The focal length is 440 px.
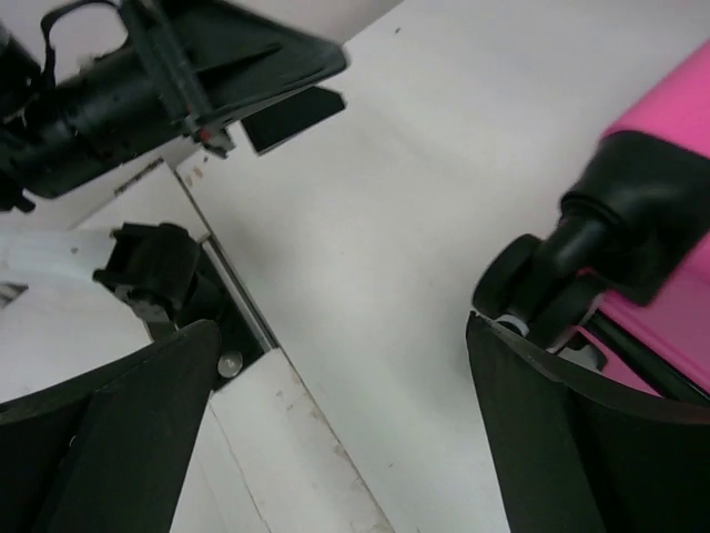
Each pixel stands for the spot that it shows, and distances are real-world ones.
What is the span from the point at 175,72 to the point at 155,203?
49.3 centimetres

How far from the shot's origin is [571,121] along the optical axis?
0.50 m

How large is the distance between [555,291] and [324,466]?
0.28 m

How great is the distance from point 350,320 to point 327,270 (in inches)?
2.79

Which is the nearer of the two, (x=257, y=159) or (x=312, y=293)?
(x=312, y=293)

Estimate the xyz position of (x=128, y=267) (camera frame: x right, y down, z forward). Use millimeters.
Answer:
(-214, -3, 407)

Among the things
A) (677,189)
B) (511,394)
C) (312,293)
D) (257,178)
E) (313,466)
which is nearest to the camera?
(511,394)

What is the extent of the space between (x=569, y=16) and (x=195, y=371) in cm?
67.0

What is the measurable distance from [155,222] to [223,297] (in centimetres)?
20.8

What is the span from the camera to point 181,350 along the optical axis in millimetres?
121

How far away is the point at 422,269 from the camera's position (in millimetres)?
471

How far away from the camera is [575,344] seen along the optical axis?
1.205 feet

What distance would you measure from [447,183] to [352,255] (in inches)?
5.52

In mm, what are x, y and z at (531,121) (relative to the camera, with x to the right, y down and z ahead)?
(208, -176, 518)

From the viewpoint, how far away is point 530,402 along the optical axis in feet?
0.32

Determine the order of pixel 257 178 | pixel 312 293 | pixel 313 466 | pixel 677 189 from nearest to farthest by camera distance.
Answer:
pixel 677 189
pixel 313 466
pixel 312 293
pixel 257 178

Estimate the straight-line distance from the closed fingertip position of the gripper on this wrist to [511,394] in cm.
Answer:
6.1

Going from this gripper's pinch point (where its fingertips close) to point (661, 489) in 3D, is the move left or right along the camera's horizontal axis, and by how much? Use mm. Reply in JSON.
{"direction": "right", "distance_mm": 45}

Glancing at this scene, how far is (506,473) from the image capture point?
11.4 cm

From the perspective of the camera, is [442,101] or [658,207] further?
[442,101]

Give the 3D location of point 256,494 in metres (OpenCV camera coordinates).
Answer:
(-0.095, 0.212, 0.410)

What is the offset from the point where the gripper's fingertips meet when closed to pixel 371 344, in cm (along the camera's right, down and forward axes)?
(1.9, 5.7, 30.0)

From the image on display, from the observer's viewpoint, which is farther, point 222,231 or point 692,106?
point 222,231

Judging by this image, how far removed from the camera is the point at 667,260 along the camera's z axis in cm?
21.0

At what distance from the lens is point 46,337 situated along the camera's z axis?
1.948 feet

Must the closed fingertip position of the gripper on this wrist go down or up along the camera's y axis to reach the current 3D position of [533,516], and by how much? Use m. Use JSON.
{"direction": "down", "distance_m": 0.036}

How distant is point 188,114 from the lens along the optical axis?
0.725ft
